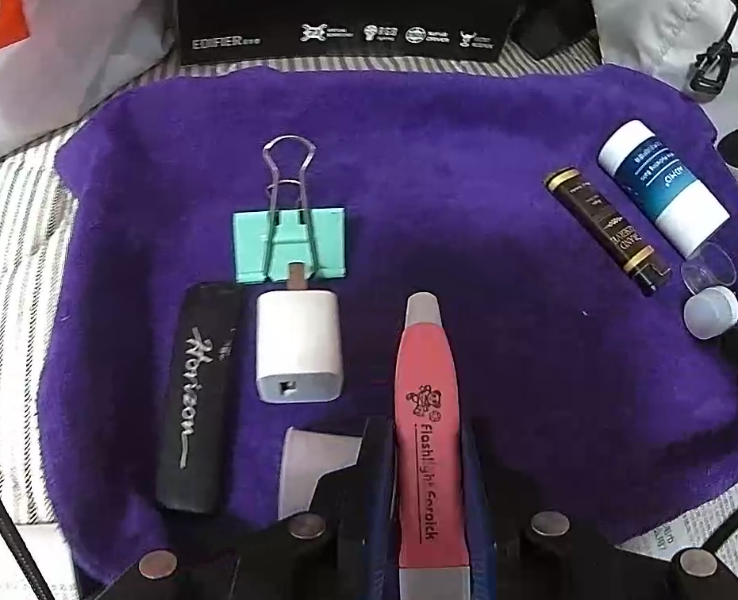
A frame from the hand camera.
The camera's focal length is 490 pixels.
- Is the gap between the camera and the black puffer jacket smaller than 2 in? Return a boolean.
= Not found.
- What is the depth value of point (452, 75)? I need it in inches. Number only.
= 8.6
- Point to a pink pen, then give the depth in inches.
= (427, 455), 4.5 in
